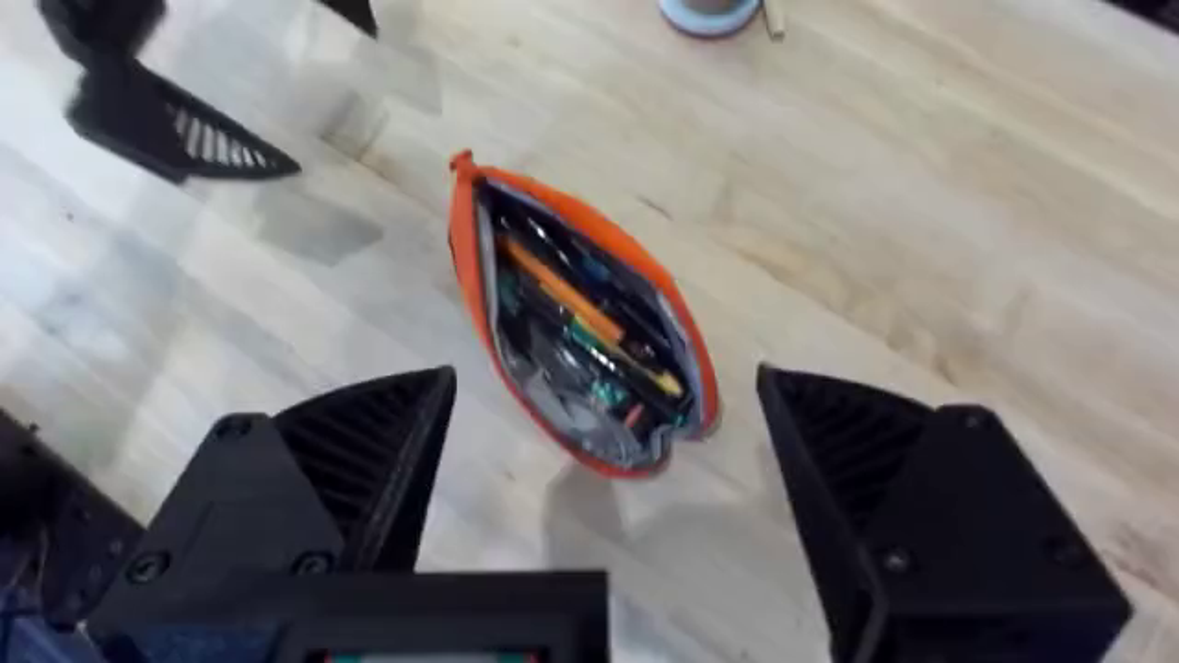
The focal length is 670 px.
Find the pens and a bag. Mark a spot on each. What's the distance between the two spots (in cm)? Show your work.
Pens: at (573, 319), depth ~ 42.7 cm
Bag: at (483, 297), depth ~ 37.4 cm
Offset across the image ~ 5.0 cm
Depth offset = 42.7 - 37.4 = 5.3 cm
Distance = sqrt(offset across the image**2 + depth offset**2) = sqrt(5.0**2 + 5.3**2) = 7.3 cm
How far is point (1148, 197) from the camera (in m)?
0.463
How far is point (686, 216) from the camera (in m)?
0.482
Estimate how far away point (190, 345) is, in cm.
48.3
